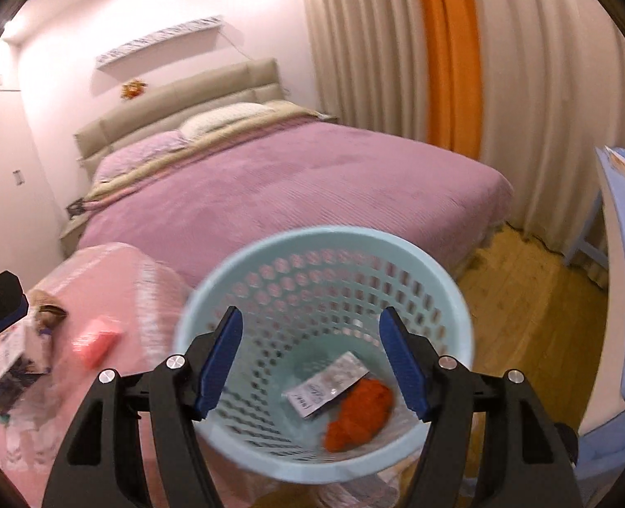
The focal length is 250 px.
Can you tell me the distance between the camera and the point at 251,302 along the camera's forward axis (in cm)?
30.2

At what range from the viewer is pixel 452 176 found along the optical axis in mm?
755

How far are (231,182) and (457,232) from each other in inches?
32.94

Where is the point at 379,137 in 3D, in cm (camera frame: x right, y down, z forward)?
(34.5, -60.3, 118.3)

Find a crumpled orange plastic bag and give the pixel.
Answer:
[361, 415]

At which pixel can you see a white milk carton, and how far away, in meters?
[328, 384], 0.354 meters

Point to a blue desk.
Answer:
(619,238)

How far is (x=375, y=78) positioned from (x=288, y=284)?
6.308ft

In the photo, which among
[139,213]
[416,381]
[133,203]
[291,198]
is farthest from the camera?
[133,203]

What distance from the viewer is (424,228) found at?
58.6cm

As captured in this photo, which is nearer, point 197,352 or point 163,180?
point 197,352

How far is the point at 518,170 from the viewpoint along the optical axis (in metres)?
1.033

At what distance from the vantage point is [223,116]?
1495mm

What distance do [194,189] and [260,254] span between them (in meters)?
0.863

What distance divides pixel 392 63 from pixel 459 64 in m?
0.556

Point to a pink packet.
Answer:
(98,343)

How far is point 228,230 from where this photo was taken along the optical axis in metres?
0.669

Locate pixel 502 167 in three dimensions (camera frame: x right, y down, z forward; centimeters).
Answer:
(111.7, -50.1, 111.4)

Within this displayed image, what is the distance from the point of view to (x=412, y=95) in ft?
4.608

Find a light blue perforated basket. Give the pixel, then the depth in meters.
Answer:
(326, 238), 0.304 meters

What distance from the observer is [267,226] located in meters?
0.647

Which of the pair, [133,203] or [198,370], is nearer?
[198,370]
